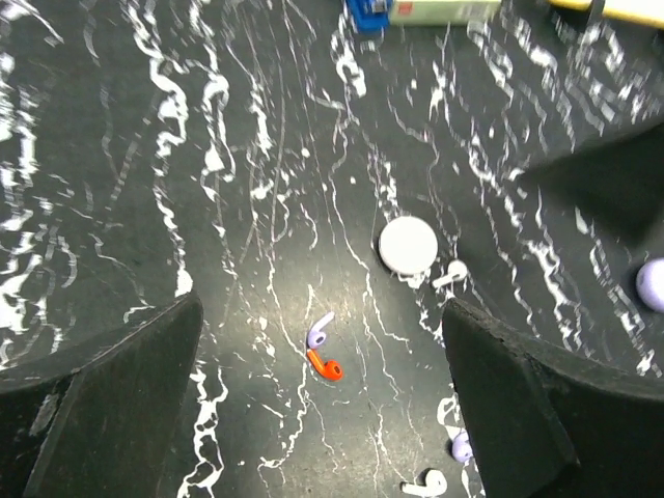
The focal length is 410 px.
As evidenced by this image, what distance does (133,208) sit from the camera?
0.33m

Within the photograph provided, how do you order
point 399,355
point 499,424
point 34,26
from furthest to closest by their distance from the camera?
point 34,26 → point 399,355 → point 499,424

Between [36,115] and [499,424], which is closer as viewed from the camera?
[499,424]

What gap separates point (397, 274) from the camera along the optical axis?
34.8cm

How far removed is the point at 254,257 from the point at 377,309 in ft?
0.36

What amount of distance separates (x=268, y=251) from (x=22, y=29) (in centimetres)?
29.0

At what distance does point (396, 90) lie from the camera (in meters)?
0.40

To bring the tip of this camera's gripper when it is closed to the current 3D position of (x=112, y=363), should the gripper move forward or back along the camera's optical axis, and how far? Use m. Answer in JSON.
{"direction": "back", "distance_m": 0.062}

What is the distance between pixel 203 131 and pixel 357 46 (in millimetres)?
177

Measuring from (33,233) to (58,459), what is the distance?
300 mm

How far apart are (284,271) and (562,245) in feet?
0.86

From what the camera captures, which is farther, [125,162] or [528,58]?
[528,58]

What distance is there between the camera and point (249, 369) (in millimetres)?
309

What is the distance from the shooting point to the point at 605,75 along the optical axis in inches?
17.53

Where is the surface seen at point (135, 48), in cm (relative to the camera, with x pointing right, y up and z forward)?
(-17.0, 18.3, 36.2)

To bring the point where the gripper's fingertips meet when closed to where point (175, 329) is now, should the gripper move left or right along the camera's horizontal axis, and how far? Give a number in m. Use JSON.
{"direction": "left", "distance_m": 0.044}

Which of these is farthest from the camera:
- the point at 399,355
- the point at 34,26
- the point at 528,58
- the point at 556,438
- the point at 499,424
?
the point at 528,58

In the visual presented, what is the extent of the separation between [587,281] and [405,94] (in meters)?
0.25

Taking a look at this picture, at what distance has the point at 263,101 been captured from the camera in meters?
0.37

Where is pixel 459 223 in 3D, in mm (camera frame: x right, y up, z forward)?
(122, 26, 369)

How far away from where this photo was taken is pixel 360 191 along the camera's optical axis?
14.24 inches

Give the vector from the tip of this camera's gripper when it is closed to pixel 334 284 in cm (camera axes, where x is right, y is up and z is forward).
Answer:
(1.0, -0.8, 18.7)

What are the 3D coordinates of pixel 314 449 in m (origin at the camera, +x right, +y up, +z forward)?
(-0.007, -0.148, 0.302)

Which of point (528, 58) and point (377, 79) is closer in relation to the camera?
point (377, 79)

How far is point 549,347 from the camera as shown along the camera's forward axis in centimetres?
9.4

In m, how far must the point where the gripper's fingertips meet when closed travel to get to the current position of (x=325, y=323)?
0.18

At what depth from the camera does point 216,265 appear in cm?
32.5
